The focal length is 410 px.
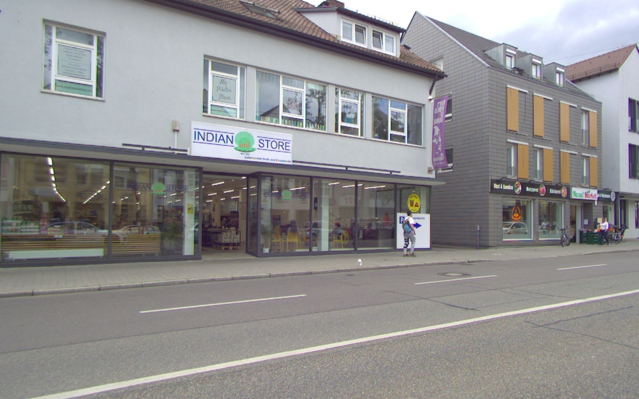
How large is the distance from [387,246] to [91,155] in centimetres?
1186

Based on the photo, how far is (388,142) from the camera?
17864mm

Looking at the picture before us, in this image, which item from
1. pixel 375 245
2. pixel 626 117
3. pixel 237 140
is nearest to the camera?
pixel 237 140

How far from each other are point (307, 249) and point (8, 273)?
30.6 ft

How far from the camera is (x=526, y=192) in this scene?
909 inches

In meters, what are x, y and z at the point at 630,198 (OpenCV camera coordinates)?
(26.66, -0.04, 36.10)

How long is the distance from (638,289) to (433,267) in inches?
189

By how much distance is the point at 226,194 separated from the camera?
29992 mm

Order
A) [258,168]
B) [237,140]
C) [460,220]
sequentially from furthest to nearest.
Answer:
[460,220] > [258,168] > [237,140]

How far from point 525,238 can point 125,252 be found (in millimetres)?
20361

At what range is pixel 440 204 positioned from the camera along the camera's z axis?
2359 centimetres

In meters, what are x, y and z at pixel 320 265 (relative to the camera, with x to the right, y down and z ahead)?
(0.00, 1.87, 11.87)

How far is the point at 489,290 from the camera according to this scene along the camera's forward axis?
26.4ft

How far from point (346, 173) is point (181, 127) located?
257 inches

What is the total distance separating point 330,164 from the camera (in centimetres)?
1613

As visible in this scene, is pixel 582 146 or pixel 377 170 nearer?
pixel 377 170

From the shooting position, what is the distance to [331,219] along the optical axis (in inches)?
832

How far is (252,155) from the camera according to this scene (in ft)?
43.3

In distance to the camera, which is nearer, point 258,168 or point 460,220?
point 258,168

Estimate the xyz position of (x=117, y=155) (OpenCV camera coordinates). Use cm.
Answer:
(-600, -125, 1182)

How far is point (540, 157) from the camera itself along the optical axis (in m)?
23.9

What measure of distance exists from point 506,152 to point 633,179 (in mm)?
14654

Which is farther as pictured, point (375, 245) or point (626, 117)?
point (626, 117)
